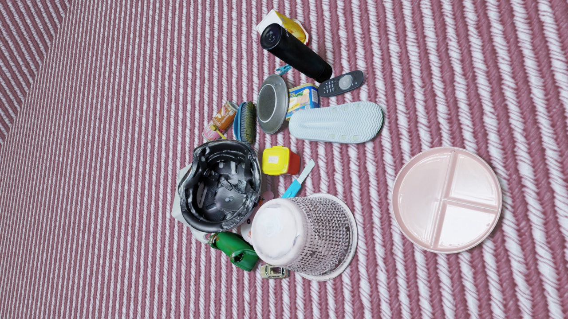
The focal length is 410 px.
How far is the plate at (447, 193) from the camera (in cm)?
87.5
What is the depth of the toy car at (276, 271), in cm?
110.4
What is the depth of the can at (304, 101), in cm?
114.9
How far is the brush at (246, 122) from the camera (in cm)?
127.3
